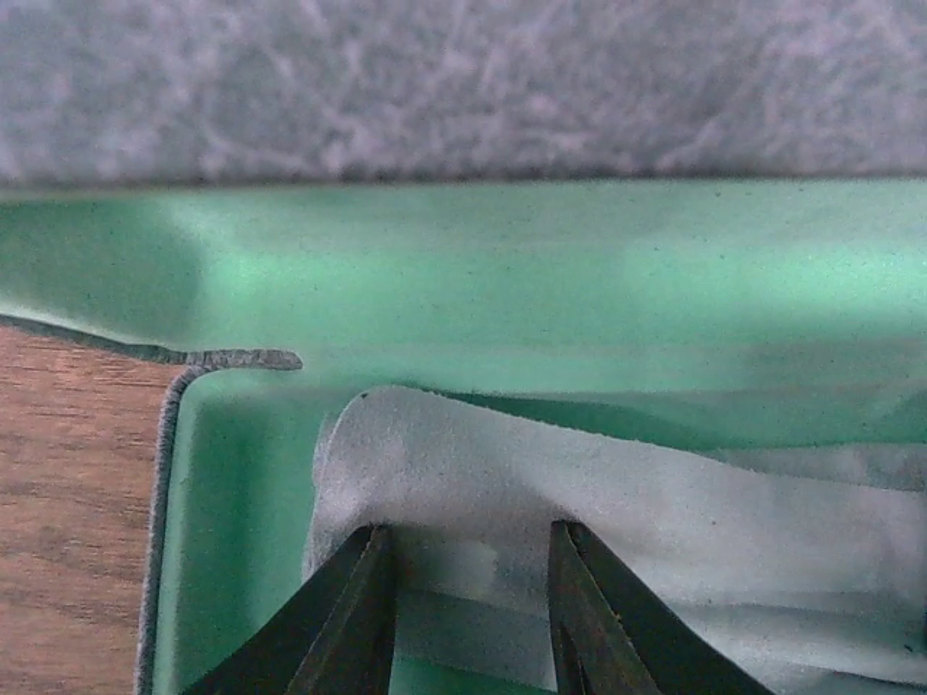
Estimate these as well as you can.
**Question:** What left/right and up/down correction puts the cloth at (797, 572) dead ahead of the jaws (millimetres)?
**Answer:** 55 mm right, 2 mm down

